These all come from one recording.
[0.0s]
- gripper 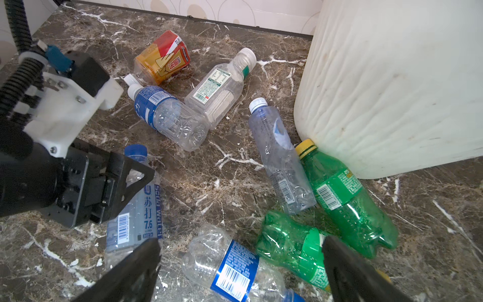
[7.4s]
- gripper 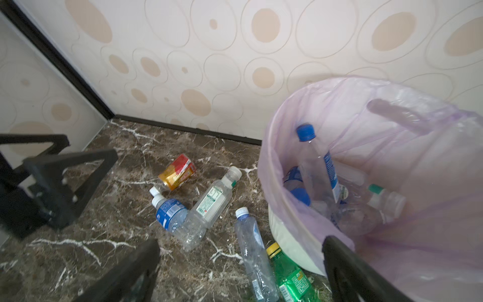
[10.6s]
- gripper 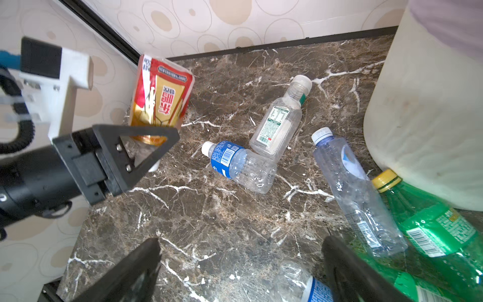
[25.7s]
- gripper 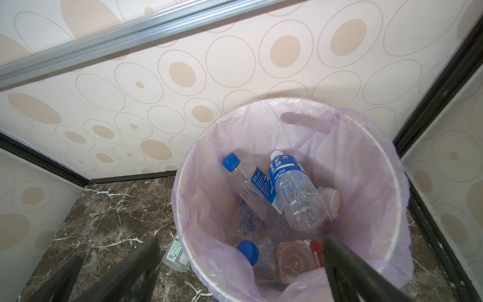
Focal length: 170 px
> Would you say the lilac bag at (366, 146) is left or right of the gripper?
For the lilac bag at (366, 146), it's right.
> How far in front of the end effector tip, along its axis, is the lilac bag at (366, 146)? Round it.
That'd be 5 in.
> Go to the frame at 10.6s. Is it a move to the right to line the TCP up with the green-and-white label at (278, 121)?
Yes.
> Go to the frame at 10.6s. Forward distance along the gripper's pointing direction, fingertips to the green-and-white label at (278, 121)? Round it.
About 9 in along the axis.
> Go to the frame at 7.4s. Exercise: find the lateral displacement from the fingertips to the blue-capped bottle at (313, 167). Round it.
6 in right.
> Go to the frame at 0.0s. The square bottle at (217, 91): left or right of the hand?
left
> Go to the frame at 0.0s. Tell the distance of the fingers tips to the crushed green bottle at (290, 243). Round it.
5 in away.
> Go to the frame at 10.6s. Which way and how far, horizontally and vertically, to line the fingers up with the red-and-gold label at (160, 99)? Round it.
3 in left and 2 in up to line up with the red-and-gold label at (160, 99).
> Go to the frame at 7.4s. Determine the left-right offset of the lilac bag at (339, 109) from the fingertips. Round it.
About 7 in right.
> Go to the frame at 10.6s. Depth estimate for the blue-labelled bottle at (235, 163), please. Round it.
Somewhere near 12 in.
